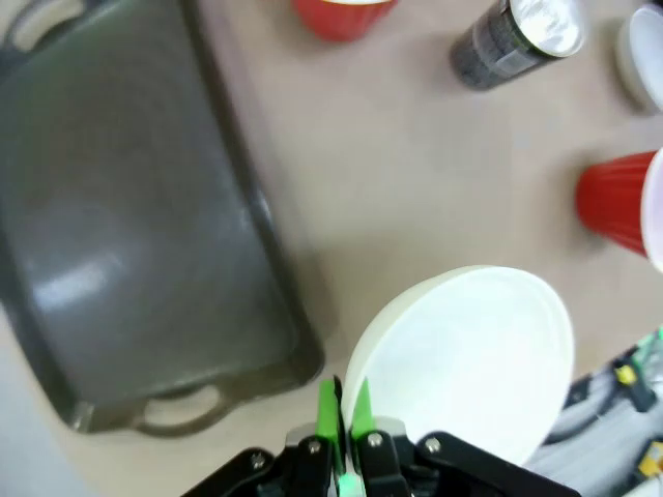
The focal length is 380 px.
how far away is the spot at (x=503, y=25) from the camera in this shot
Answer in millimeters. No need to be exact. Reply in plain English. The z-distance from the camera to the spot at (x=503, y=25) is 164 millimeters.
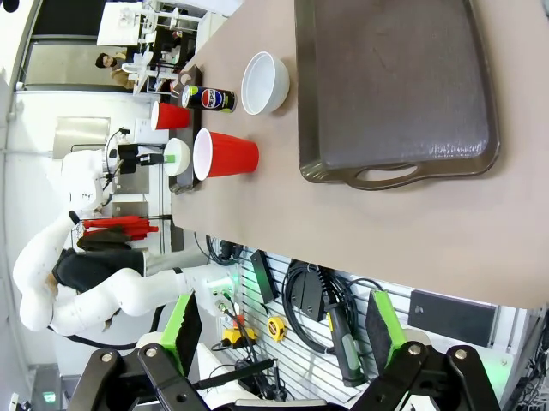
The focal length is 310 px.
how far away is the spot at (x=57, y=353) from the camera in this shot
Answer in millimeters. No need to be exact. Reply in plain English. The z-distance from the camera to the spot at (x=57, y=353) is 3227 millimeters.
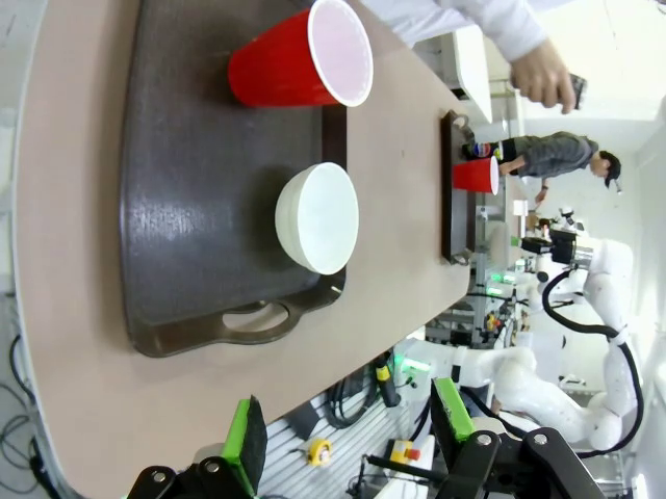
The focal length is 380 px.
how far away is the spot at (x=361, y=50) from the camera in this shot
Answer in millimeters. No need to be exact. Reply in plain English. The z-distance from the camera to the spot at (x=361, y=50) is 311 millimeters.
